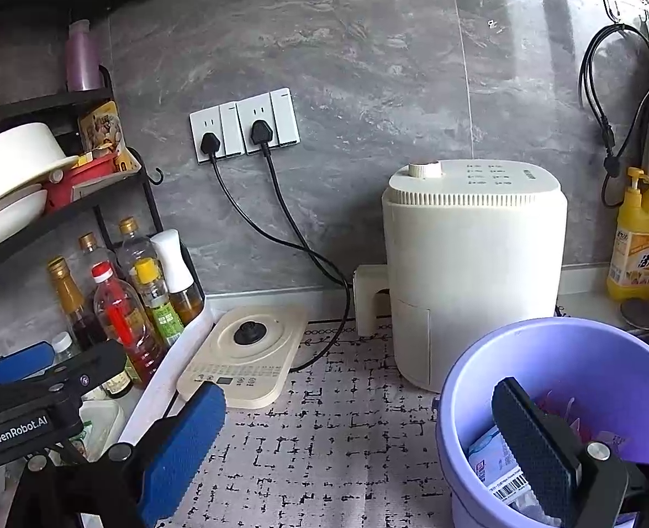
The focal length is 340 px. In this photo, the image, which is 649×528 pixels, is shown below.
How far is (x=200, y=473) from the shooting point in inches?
13.41

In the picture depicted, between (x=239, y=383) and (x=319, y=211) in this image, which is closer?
(x=239, y=383)

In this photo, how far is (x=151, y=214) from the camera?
563 mm

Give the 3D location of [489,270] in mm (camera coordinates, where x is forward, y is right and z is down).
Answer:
(293, 154, 5)

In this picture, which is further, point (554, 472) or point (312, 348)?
point (312, 348)

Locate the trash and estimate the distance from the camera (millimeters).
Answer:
(495, 464), 187 millimeters

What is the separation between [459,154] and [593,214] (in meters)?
0.276

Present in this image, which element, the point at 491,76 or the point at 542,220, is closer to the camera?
the point at 542,220

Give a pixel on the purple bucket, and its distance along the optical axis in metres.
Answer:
(566, 364), 0.234 metres

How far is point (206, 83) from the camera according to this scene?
0.475 metres

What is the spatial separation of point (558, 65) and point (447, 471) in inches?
22.18

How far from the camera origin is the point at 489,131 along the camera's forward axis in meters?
0.444

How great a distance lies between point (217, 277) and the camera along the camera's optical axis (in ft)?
2.076

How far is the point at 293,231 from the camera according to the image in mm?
567

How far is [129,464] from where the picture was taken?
6.6 centimetres

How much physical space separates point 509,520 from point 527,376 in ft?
0.557

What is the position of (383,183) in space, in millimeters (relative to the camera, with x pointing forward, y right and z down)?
(510, 90, -125)

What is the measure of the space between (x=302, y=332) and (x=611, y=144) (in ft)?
2.007

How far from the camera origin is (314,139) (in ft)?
1.625
